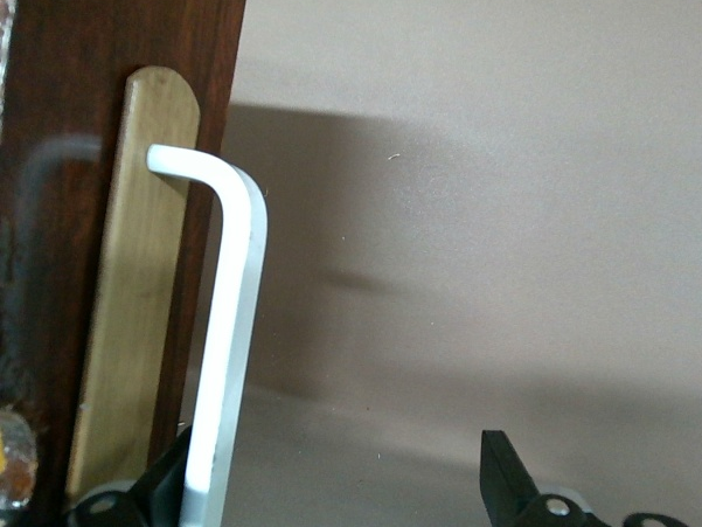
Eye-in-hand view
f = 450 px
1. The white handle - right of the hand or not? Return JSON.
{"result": false}
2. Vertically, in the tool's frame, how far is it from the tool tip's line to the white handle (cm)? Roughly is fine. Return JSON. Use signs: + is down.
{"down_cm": -8}
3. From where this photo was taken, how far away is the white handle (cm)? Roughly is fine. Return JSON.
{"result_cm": 11}
